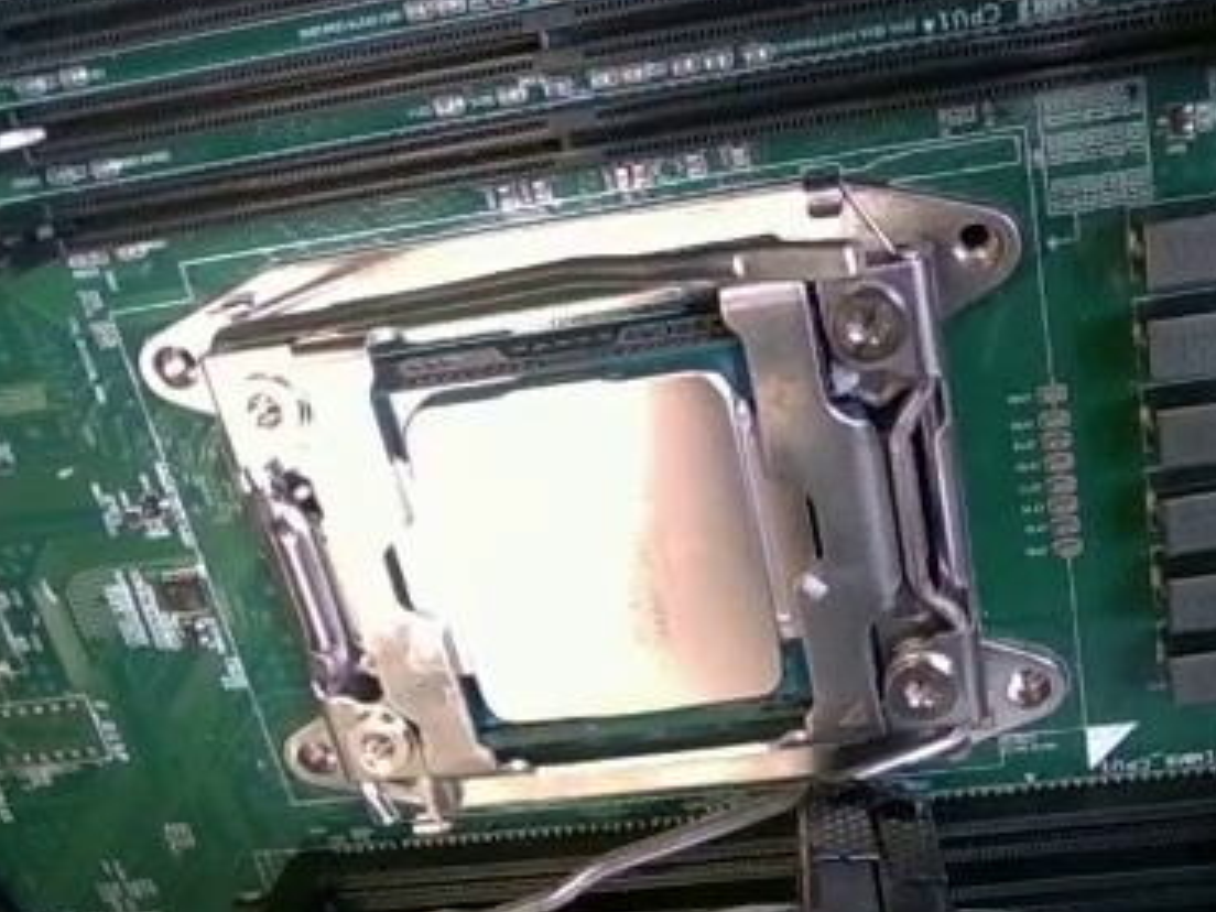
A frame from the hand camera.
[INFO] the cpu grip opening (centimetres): 4.3
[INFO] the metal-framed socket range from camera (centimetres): 14.1
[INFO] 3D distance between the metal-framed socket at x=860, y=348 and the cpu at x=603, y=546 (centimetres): 3.8
